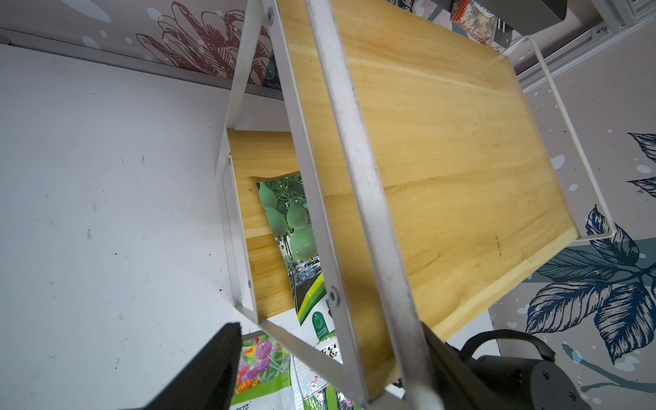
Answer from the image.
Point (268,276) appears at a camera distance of 0.250 meters.
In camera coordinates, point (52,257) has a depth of 0.285 meters.
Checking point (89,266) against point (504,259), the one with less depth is point (504,259).
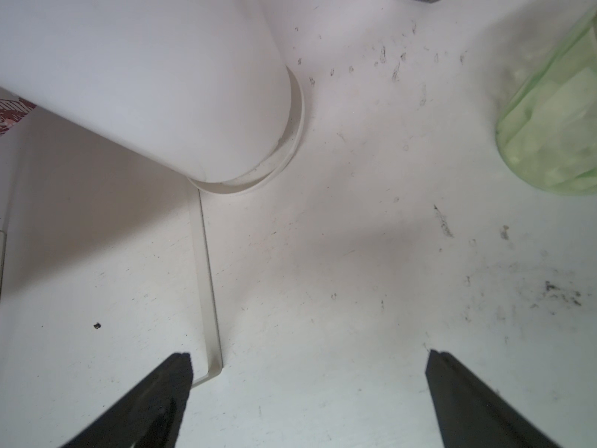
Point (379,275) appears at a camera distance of 0.166 meters.
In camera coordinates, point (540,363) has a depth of 0.129 meters.
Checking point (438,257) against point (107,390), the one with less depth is point (438,257).
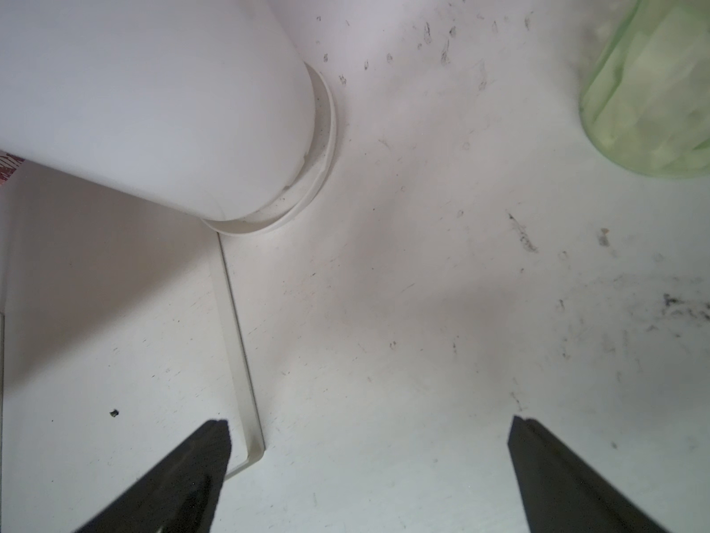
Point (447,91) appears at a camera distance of 0.172 meters.
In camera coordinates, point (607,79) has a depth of 0.119 meters.
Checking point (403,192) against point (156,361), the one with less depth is point (403,192).
